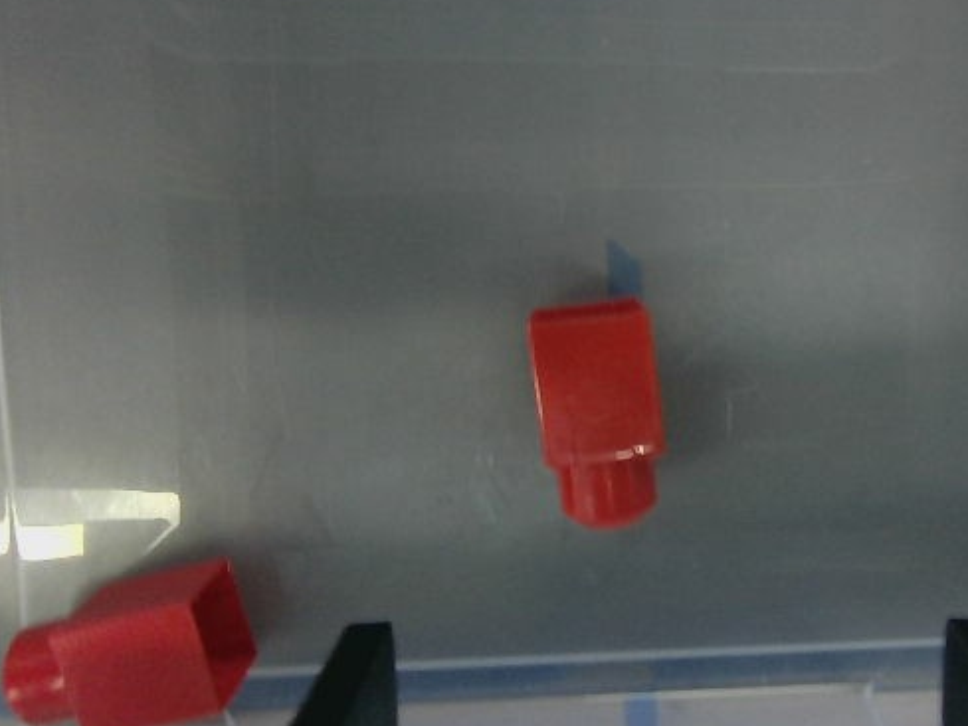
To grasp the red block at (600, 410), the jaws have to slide left.
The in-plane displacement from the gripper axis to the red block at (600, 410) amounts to 1 centimetre left and 2 centimetres up.
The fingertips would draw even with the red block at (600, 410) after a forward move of 8 centimetres.
